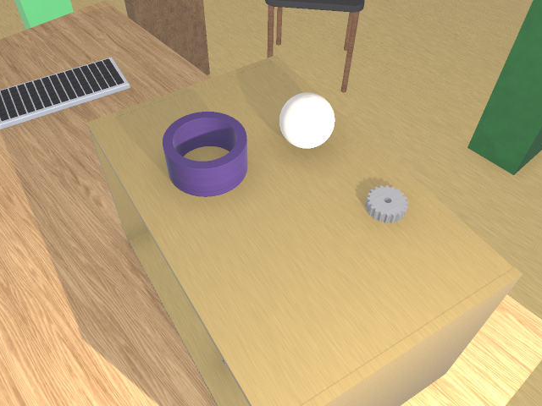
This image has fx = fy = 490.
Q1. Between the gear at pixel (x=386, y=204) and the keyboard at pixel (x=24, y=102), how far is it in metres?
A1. 0.905 m

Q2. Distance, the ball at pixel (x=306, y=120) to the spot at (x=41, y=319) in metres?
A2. 0.533 m

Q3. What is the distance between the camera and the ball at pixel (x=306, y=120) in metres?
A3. 0.587 m

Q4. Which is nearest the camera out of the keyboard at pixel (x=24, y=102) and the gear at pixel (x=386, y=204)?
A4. The gear

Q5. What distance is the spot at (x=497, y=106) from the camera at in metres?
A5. 2.020 m

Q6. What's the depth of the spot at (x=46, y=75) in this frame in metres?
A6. 1.191 m

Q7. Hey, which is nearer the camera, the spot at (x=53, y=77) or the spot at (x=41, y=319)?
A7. The spot at (x=41, y=319)

